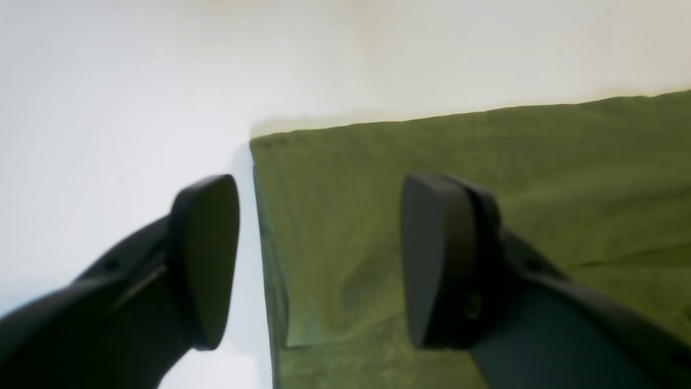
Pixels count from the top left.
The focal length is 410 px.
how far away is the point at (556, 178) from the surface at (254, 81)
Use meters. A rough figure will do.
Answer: 0.17 m.
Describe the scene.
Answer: A piece of olive-green fabric lies folded on a plain white surface. Two dark gripper fingers reach in from the bottom left and bottom right, close above it.
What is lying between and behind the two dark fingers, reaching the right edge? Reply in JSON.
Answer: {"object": "folded olive-green cloth"}
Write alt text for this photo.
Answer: A gripper's two black fingers hover over folded olive-green fabric on a white surface.
